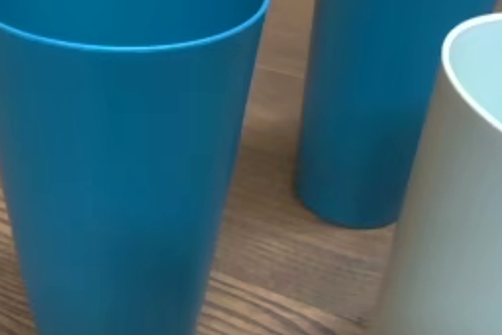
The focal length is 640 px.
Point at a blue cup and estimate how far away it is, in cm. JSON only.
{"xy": [116, 10], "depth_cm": 23.6}
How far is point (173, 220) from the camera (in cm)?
19.8
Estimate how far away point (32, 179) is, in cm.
18.5
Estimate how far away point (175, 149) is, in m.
0.179
